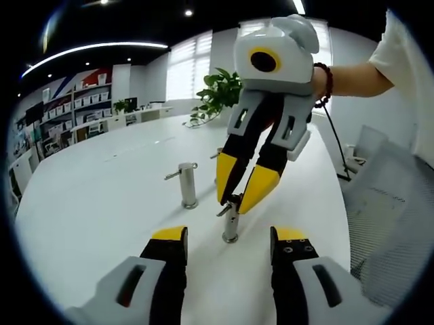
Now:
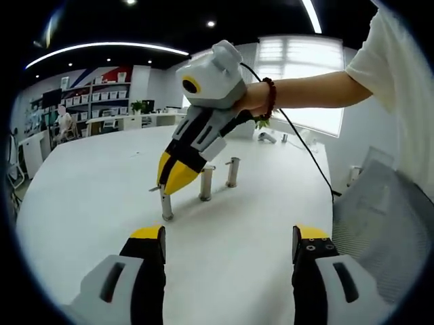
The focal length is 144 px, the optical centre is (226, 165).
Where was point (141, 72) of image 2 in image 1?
[121, 70]
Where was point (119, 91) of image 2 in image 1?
[100, 94]
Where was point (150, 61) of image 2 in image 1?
[129, 59]
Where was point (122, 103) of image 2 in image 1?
[105, 105]
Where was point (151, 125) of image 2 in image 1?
[136, 123]
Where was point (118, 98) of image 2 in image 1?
[100, 101]
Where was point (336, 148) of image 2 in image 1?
[329, 128]
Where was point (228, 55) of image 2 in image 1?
moved
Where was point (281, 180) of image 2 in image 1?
hidden
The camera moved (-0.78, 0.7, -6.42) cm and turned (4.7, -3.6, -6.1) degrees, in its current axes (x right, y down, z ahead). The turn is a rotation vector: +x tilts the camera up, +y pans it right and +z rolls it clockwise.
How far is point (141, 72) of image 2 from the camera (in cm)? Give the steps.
Same point in image 1: (121, 70)
Lens distortion: too large to triangulate
Depth ≈ 365.7 cm
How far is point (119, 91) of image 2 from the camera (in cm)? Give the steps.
Same point in image 1: (100, 94)
Lens distortion: too large to triangulate
Depth ≈ 330.4 cm
